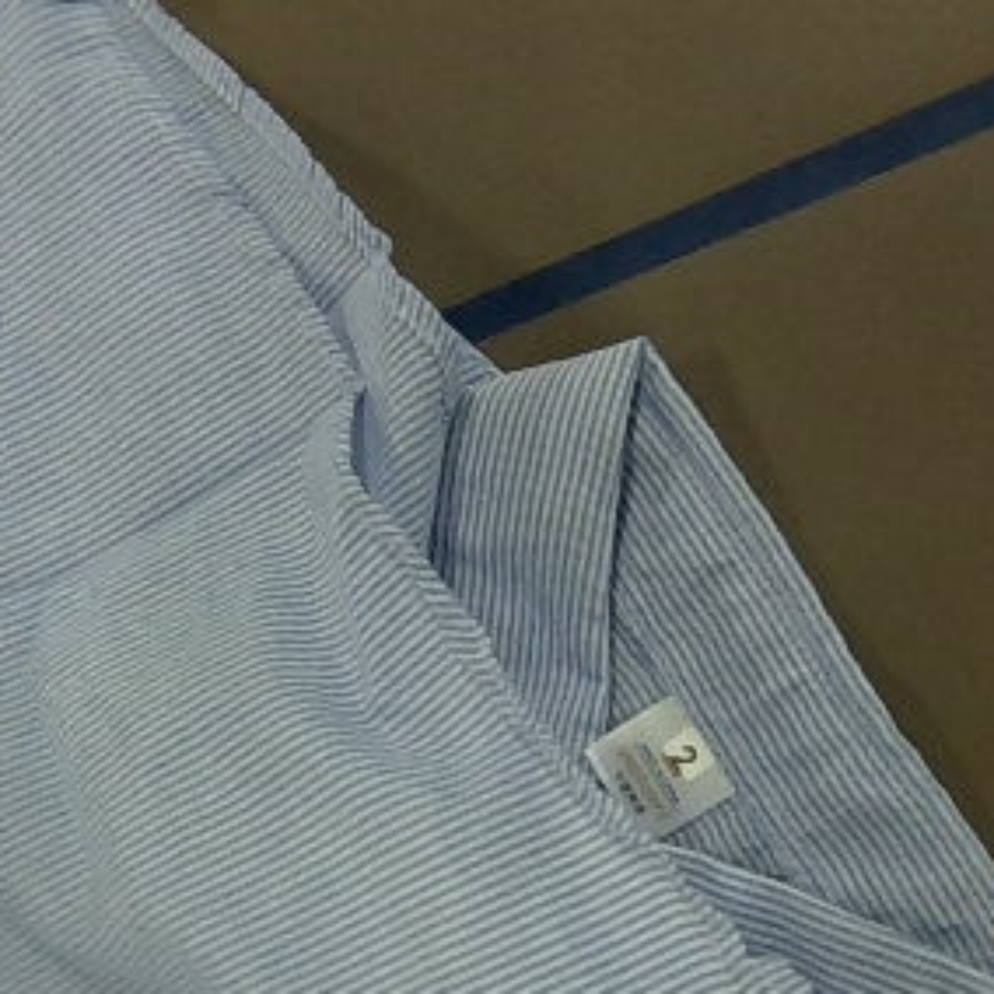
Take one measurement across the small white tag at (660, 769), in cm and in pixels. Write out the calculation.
Physical size ≈ 2.3 cm
Edges: (631, 722), (689, 817)
Size in the image = sqrt((689 - 631)^2 + (817 - 722)^2) = 111 px
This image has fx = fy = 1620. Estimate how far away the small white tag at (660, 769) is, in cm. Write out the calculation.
Depth = focal length * physical size / size in the image = 1620 * 2.3 / 111 = 33.6 cm
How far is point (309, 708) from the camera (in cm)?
33.5
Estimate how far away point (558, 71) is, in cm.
35.6
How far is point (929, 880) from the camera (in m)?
0.321
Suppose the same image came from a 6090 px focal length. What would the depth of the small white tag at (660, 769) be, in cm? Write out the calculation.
Depth = focal length * physical size / size in the image = 6090 * 2.3 / 111 = 126.2 cm
